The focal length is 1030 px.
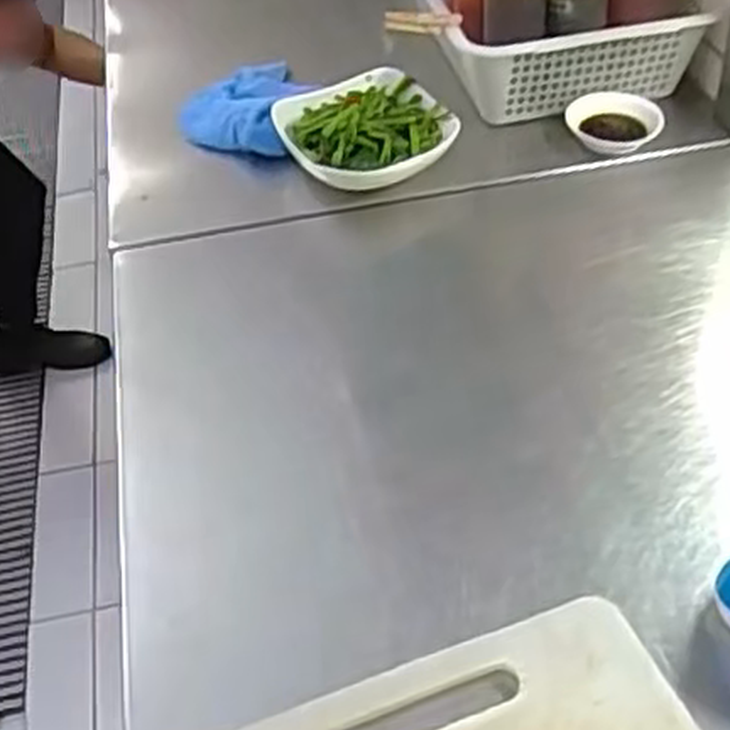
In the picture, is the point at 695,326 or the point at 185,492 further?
the point at 695,326

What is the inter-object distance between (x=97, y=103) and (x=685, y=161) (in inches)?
44.12

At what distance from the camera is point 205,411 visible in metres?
0.75

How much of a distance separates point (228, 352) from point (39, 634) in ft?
3.38

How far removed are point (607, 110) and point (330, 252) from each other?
0.32 m

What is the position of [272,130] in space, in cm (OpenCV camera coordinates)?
(-8.8, -22.3, 96.0)

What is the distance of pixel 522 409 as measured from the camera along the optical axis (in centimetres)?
74.1

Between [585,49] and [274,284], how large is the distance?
1.186 feet

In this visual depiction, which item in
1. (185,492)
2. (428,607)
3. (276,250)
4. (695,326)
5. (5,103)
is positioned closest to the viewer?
(428,607)

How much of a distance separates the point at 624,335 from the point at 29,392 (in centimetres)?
149.2

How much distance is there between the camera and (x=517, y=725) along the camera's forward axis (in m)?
0.56

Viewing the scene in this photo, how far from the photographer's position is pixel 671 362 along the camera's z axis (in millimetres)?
755

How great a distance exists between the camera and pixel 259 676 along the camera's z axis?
63.0 centimetres

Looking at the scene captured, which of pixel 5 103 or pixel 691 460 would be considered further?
pixel 5 103

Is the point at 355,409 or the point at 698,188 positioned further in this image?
the point at 698,188

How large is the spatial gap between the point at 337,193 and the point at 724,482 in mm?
419

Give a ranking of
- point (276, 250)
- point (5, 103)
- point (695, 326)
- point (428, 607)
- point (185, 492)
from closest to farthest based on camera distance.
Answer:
1. point (428, 607)
2. point (185, 492)
3. point (695, 326)
4. point (276, 250)
5. point (5, 103)

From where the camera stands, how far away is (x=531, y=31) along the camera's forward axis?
3.096 feet

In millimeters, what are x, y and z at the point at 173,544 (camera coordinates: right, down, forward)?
(-125, 116, 677)

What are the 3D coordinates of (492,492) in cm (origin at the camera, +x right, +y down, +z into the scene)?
(8.4, 8.3, 69.6)

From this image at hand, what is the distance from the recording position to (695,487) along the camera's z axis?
67.6 cm

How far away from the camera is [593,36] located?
2.988 ft

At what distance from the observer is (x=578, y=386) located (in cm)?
74.8
